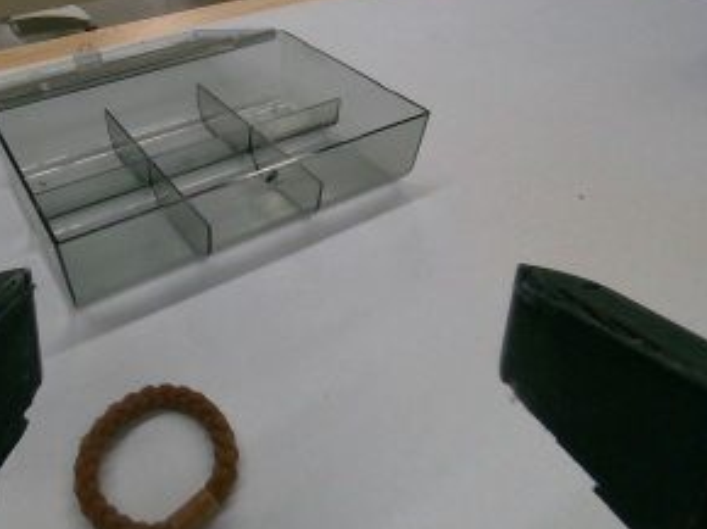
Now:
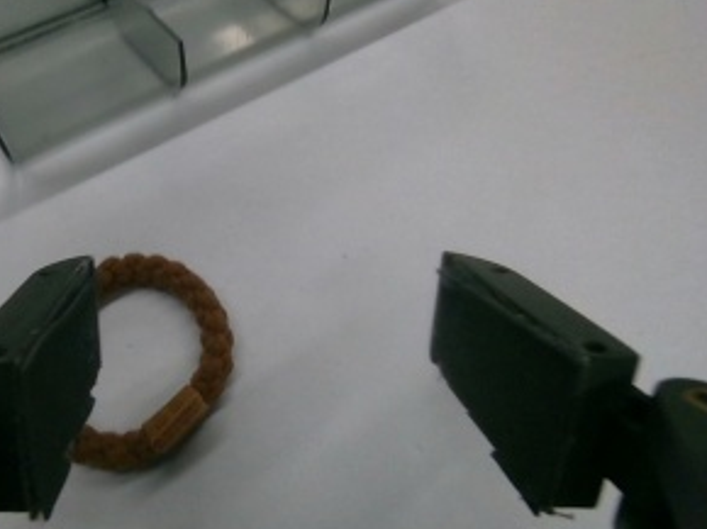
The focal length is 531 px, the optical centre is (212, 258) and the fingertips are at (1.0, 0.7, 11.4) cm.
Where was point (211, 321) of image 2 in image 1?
[223, 440]
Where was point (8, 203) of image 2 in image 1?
[68, 338]
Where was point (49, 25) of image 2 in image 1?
[109, 202]
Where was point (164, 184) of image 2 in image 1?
[190, 330]
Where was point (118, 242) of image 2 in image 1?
[153, 374]
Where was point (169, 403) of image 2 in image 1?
[189, 501]
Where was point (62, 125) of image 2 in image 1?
[115, 279]
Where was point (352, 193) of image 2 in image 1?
[335, 345]
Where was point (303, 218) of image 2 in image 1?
[297, 363]
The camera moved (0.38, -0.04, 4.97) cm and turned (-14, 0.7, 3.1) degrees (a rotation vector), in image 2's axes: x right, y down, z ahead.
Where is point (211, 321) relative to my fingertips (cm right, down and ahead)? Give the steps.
Match in image 1: (223, 440)
Lens distortion: small
Corrected for the turn = (223, 440) rotated by (14, -0.7, -3.1) degrees = (222, 303)
Parallax in y = 303 - 321 = -18 px
Pixels from centre = 303 - 258 = 45 px
Depth = (focal length * move down - pixels from centre * move ahead) / parallax = (531 * (-0.04) - 45 * 4.97) / (-18) = (-21.24 - 223.65) / (-18) = -244.89 / (-18) = 13.6 cm
Right of the camera = (x - centre x) * depth / focal length = (211 - 212) * 13.6 / 531 = 0.0 cm
Down from the camera = (y - centre y) * depth / focal length = (321 - 258) * 13.6 / 531 = 1.6 cm
Offset = (right, down, depth) - fingertips = (0.0, 1.6, 13.6) - (1.0, 0.7, 11.4) = (-1.0, 0.9, 2.2) cm
Between the fingers? no
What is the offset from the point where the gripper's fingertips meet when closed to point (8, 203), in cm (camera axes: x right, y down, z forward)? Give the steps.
Match in image 1: (68, 338)
Lens distortion: small
Corrected for the turn = (68, 338) rotated by (14, -0.7, -3.1) degrees = (63, 215)
Parallax in x = 63 - 8 = 55 px
Pixels from centre = 63 - 212 = -149 px
Depth = (focal length * move right - pixels from centre * move ahead) / parallax = (531 * 0.38 - (-149) * 4.97) / 55 = (201.78 - (-740.53)) / 55 = 942.31 / 55 = 17.1 cm
Right of the camera = (x - centre x) * depth / focal length = (8 - 212) * 17.1 / 531 = -6.6 cm
Down from the camera = (y - centre y) * depth / focal length = (203 - 258) * 17.1 / 531 = -1.8 cm
Offset = (right, down, depth) - fingertips = (-6.6, -1.8, 17.1) - (1.0, 0.7, 11.4) = (-7.6, -2.5, 5.7) cm
Between the fingers? no
